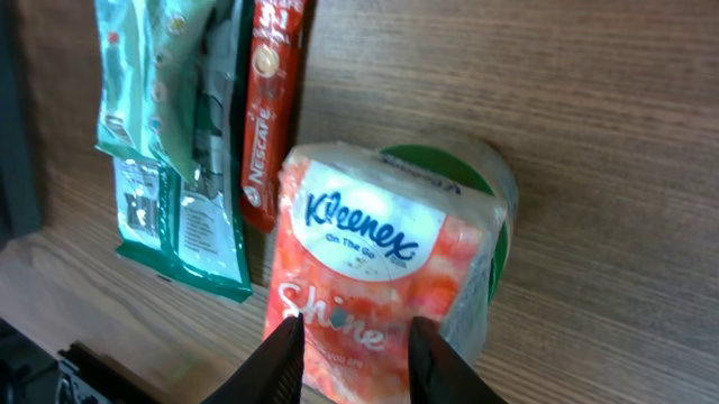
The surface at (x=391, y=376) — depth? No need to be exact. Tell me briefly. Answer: The depth is 0.10 m.
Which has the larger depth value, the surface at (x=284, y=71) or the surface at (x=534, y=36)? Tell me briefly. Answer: I think the surface at (x=284, y=71).
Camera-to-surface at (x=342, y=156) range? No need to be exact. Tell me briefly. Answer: The depth is 0.09 m.
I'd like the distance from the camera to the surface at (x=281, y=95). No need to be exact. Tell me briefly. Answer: The camera is 0.21 m from the surface at (x=281, y=95).
